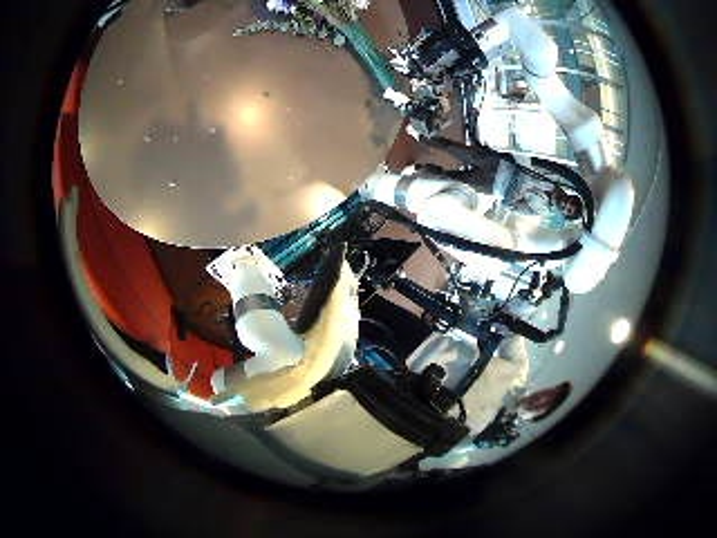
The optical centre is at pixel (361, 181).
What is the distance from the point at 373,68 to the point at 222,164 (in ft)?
1.214

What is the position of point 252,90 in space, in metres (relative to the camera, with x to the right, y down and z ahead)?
(-0.185, -0.156, 0.234)

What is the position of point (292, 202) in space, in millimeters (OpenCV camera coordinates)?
(-137, 41, 322)

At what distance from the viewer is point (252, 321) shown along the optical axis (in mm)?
187

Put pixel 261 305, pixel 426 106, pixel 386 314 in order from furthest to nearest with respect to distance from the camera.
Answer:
pixel 386 314 > pixel 426 106 > pixel 261 305

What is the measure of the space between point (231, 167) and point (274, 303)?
26.2 cm

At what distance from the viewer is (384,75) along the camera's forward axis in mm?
364

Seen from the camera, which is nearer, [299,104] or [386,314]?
[299,104]

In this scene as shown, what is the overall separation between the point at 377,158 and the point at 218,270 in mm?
480

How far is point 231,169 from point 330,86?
0.250 metres

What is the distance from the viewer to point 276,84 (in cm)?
25.8

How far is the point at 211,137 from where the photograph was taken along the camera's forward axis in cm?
20.9

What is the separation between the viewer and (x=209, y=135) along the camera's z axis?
206 millimetres

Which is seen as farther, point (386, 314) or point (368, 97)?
point (386, 314)

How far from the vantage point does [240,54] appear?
0.202 metres

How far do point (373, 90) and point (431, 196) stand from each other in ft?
0.953

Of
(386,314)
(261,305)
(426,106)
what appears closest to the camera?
(261,305)

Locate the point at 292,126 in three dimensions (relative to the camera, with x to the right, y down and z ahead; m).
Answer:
(-0.128, -0.104, 0.295)

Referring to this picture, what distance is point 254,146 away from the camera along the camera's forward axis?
258 mm

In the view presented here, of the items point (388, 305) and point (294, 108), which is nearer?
point (294, 108)

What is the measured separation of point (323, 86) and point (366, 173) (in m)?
0.229

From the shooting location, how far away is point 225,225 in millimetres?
243

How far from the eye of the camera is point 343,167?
1.262ft
